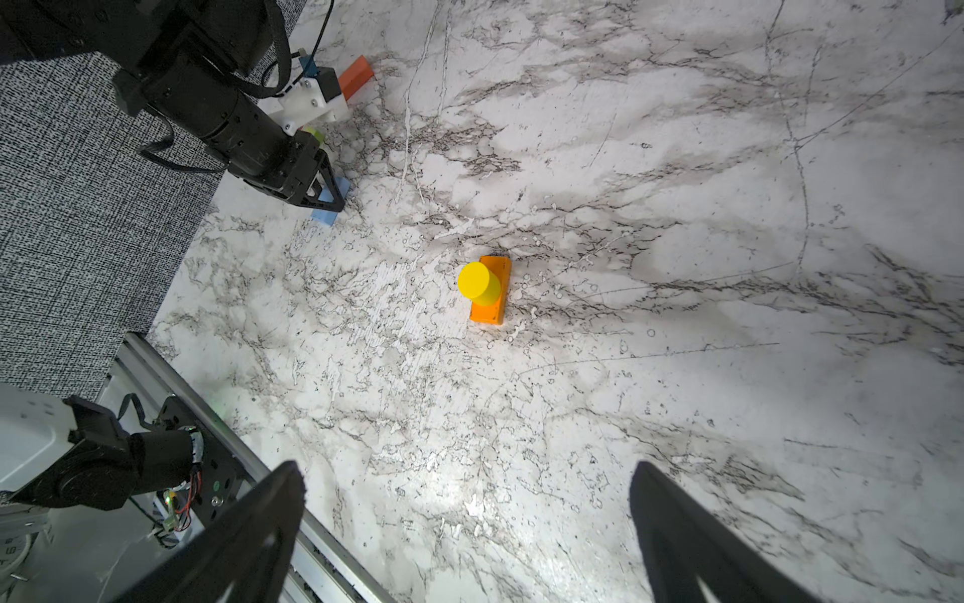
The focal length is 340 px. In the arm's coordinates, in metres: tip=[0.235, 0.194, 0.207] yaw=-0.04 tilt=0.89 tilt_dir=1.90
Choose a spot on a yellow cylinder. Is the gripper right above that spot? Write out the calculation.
Yellow cylinder: pixel (480, 285)
Where the gripper would land: (567, 439)
Offset right in the image ≈ -0.052 m
Offset up in the image ≈ 0.112 m
Image right, in the arm's axes = (cos(yaw), sin(yaw)) = (cos(-0.04), sin(-0.04)) = (0.999, -0.040)
Image up, in the arm's axes = (-sin(yaw), cos(yaw)) = (0.040, 0.999)
Move = offset right × image right + offset up × image up = -0.052 × (0.999, -0.040) + 0.112 × (0.040, 0.999) = (-0.047, 0.114) m
Target = tip + move = (0.235, 0.194) + (-0.047, 0.114) = (0.188, 0.308) m
Distance to move = √((-0.047)² + 0.114²) = 0.123 m
Lined up (within 0.02 m)? 0.123 ≥ 0.02, so no
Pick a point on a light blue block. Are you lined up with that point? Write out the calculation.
Light blue block: pixel (323, 216)
Where the gripper would land: (567, 439)
Offset right in the image ≈ -0.279 m
Offset up in the image ≈ 0.246 m
Image right, in the arm's axes = (cos(yaw), sin(yaw)) = (cos(-0.04), sin(-0.04)) = (0.999, -0.040)
Image up, in the arm's axes = (-sin(yaw), cos(yaw)) = (0.040, 0.999)
Move = offset right × image right + offset up × image up = -0.279 × (0.999, -0.040) + 0.246 × (0.040, 0.999) = (-0.269, 0.257) m
Target = tip + move = (0.235, 0.194) + (-0.269, 0.257) = (-0.034, 0.451) m
Distance to move = √((-0.269)² + 0.257²) = 0.372 m
Lined up (within 0.02 m)? 0.372 ≥ 0.02, so no
